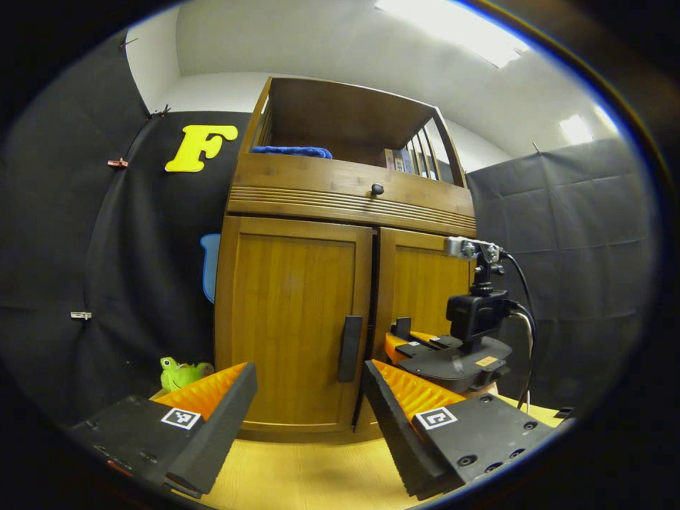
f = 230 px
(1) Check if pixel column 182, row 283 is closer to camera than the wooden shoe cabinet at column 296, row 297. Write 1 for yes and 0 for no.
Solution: 0
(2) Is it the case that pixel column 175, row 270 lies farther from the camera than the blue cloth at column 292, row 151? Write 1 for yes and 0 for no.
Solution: 1
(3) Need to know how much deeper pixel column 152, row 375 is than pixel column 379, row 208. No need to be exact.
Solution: Around 109 mm
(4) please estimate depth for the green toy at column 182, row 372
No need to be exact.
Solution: Around 373 mm
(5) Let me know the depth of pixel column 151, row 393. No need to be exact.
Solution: Around 524 mm
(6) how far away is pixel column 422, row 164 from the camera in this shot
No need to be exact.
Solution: Around 814 mm
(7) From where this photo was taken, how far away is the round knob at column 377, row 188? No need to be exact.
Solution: Around 427 mm
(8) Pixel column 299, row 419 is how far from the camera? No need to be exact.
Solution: Around 349 mm
